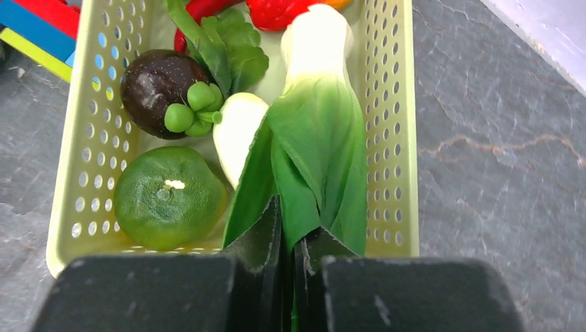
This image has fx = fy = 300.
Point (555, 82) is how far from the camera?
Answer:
Point (555, 82) sits about 12.4 inches away.
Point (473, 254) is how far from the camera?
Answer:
Point (473, 254) sits about 10.8 inches away.
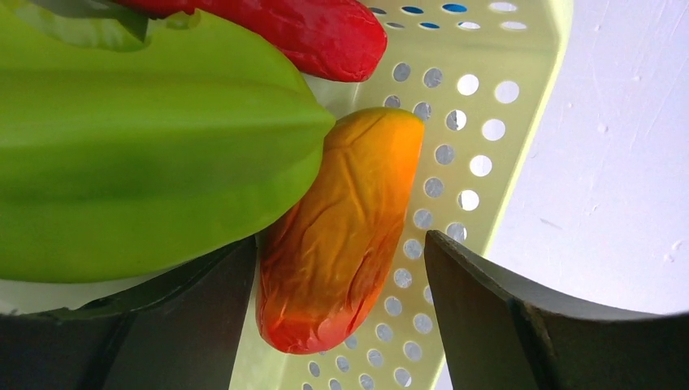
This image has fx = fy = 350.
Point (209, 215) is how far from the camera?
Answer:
Point (209, 215) sits about 3.0 inches away.
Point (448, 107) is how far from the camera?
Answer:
Point (448, 107) sits about 5.6 inches away.
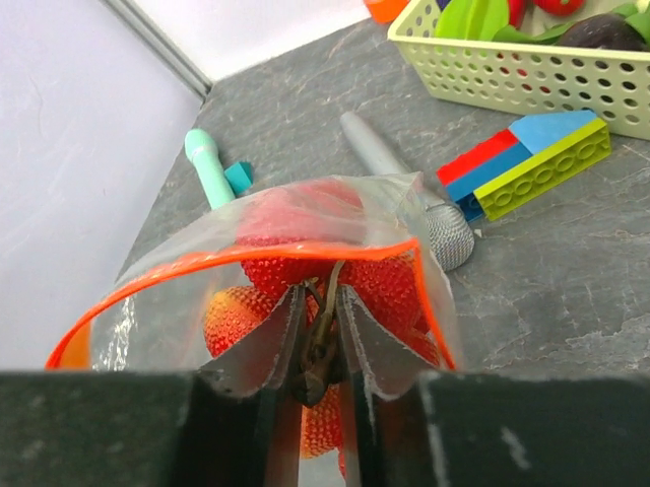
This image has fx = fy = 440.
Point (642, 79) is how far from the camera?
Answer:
Point (642, 79) sits about 10.1 inches away.
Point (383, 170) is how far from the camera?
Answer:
Point (383, 170) sits about 15.4 inches away.
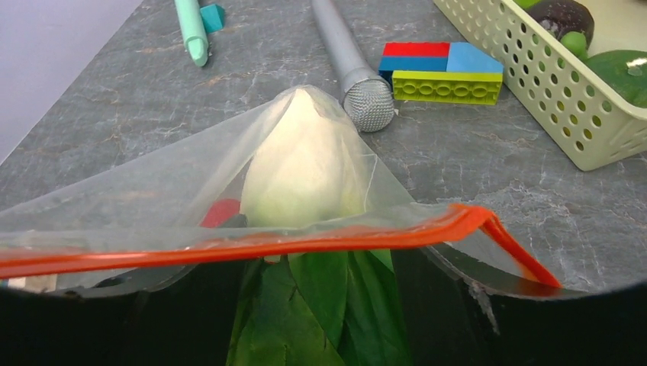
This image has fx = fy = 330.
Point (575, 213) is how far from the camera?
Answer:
Point (575, 213) sits about 9.8 inches away.
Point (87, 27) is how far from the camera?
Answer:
Point (87, 27) sits about 23.0 inches away.
